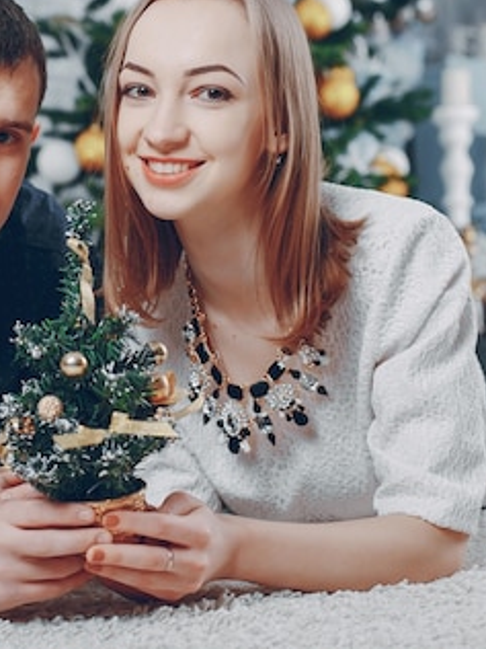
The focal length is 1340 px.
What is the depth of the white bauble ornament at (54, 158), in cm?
316.6
